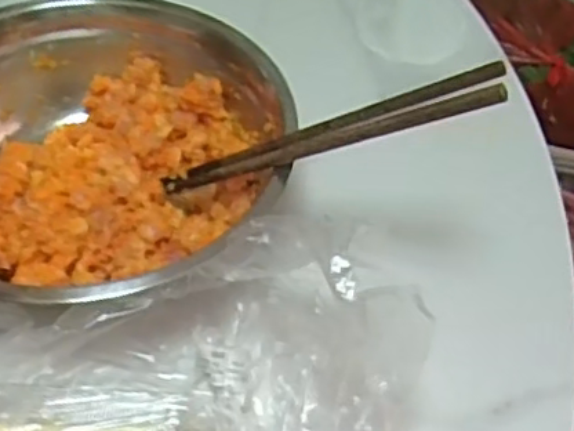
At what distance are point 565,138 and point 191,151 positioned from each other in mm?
981

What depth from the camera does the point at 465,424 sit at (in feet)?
1.395

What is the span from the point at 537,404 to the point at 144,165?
26.3 centimetres

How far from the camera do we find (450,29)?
642 millimetres

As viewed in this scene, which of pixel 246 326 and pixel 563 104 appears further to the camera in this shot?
pixel 563 104

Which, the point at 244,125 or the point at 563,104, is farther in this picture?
the point at 563,104

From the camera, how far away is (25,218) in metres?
0.458

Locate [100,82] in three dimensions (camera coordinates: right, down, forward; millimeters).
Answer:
(-121, -86, 533)

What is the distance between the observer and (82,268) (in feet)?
1.511

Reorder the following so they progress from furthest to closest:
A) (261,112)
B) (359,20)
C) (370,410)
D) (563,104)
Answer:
(563,104), (359,20), (261,112), (370,410)

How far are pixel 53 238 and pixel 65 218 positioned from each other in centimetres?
1.3

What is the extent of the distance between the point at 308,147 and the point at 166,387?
0.143 metres

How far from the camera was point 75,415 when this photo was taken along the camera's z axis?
0.412 meters

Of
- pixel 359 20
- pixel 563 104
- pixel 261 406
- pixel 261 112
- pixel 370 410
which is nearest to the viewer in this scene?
pixel 370 410

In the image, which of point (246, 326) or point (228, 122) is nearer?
point (246, 326)

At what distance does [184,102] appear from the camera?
20.29 inches

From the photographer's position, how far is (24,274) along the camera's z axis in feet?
1.491

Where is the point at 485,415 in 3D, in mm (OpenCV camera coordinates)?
(104, 105, 426)

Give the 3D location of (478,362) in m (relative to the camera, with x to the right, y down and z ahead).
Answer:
(0.105, 0.081, 0.446)

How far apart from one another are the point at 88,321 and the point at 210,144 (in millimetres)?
158

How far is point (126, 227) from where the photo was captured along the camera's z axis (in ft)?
1.498

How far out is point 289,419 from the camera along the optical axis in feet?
1.291

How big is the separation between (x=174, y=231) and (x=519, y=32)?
104.8 cm
